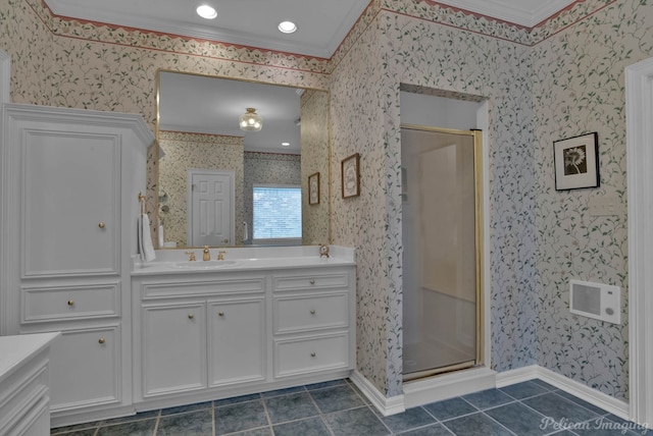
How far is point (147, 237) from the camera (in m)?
2.273
